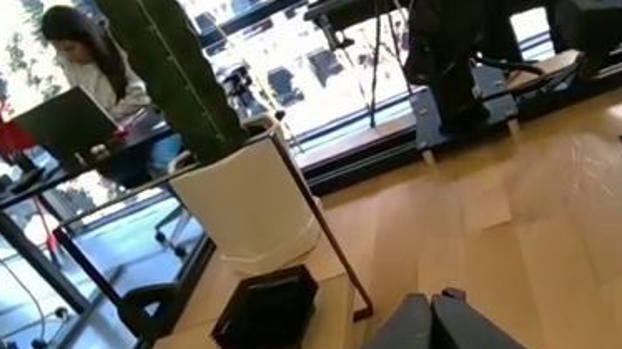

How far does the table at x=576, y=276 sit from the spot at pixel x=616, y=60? About 35.2 centimeters
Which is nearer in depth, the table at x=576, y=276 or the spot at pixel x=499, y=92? The table at x=576, y=276
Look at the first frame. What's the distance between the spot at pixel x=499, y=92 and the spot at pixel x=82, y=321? About 274.4 centimeters
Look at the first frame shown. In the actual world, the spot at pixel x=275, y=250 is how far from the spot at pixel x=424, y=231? About 16.6 centimeters
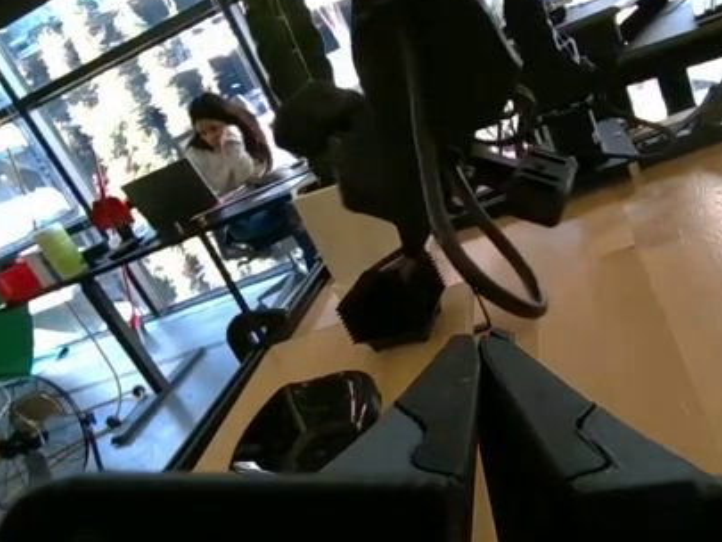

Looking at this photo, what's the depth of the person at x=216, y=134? About 276.7 centimeters
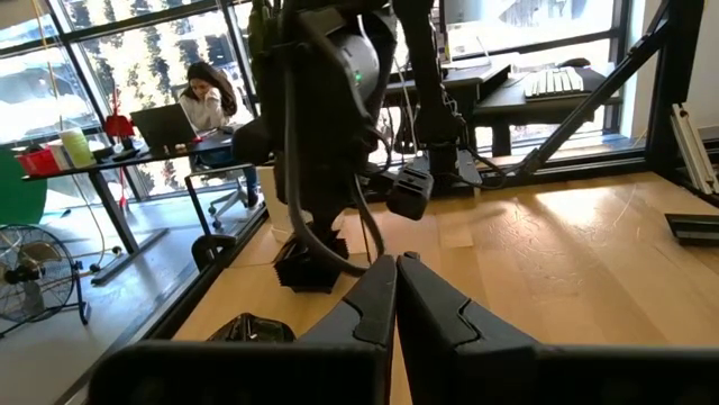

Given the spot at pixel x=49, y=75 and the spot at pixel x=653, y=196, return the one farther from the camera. The spot at pixel x=49, y=75
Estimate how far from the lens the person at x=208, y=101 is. About 246.9 centimeters
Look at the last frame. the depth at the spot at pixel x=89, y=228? About 311.1 centimeters
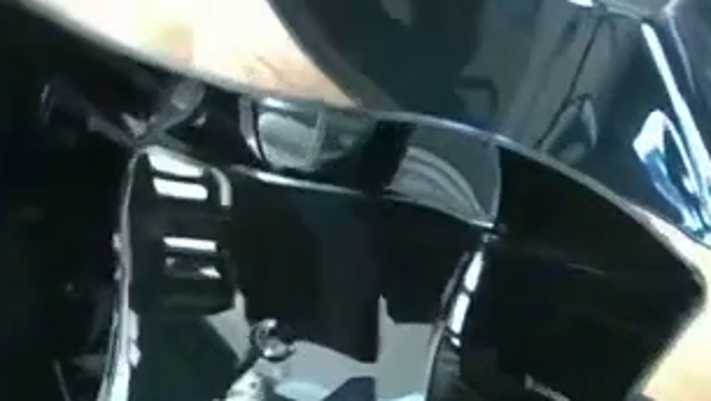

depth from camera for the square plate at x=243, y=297 About 10.3 centimeters
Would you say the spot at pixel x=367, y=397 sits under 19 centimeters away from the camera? Yes
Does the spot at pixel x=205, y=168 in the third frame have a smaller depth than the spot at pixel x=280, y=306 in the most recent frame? No
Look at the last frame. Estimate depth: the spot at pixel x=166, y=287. About 10.3 centimeters
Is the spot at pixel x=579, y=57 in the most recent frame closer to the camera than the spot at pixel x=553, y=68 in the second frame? Yes
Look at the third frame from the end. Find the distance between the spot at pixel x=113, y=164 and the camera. About 385.2 centimeters
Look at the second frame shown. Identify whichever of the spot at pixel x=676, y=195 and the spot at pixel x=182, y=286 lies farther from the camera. The spot at pixel x=182, y=286
